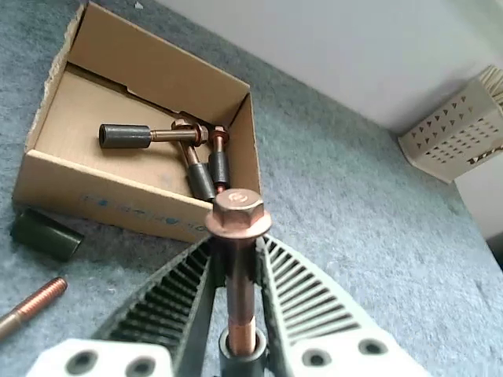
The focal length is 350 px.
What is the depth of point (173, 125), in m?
0.31
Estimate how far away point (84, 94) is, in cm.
27.9
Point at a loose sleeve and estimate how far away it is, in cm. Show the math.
Position in the image: (44, 233)
Opposite edges: (38, 251), (53, 219)
Apparent size = sqrt((53 - 38)**2 + (251 - 219)**2) = 35 px
True size ~ 1.9 cm
Depth = focal length * true size / apparent size = 350 * 1.9 / 35 = 19.0 cm
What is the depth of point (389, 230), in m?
0.46
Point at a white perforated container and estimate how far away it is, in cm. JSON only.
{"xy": [463, 130], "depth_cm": 57.0}
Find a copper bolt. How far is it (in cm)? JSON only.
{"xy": [238, 258], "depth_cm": 11.4}
